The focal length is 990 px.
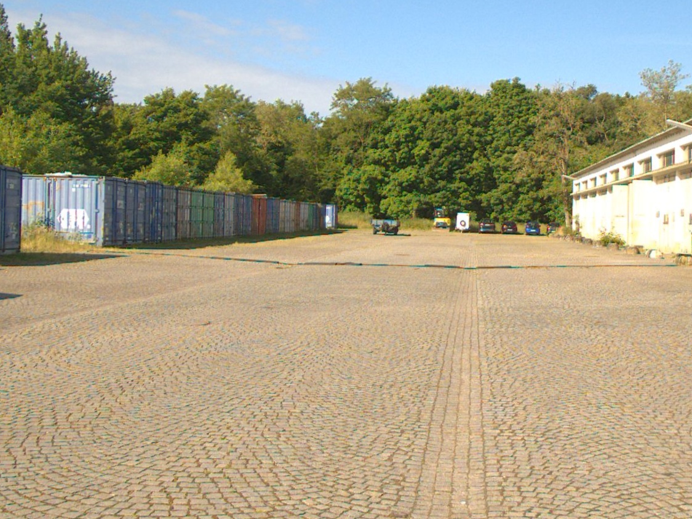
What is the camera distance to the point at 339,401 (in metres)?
8.27

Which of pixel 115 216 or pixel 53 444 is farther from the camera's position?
pixel 115 216

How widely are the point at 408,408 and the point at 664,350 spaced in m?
4.65

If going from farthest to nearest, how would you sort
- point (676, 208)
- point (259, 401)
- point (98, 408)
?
1. point (676, 208)
2. point (259, 401)
3. point (98, 408)

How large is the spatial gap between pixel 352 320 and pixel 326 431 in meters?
7.46

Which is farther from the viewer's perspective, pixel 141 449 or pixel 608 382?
pixel 608 382

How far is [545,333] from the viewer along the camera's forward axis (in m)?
13.5

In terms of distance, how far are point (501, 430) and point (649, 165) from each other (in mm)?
49093

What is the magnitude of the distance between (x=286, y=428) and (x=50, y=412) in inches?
69.5

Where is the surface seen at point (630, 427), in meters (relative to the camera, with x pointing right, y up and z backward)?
(2.11, -1.19, -7.28)

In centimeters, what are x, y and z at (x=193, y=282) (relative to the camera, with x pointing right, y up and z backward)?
(-350, -50, -2326)

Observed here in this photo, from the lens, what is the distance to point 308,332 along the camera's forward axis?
12.7 meters

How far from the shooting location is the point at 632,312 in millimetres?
16421

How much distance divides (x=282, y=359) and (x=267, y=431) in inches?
131

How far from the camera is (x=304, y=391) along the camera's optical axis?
858 centimetres

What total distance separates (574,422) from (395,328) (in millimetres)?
6268

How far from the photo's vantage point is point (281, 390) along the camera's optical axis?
8.58 m

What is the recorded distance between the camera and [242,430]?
276 inches

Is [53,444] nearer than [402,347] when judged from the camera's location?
Yes

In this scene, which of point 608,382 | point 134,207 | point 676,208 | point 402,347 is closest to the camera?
point 608,382

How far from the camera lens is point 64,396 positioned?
800cm

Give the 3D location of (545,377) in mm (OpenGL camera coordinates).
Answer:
(1953, -1102, -9661)

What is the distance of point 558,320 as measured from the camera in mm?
15281
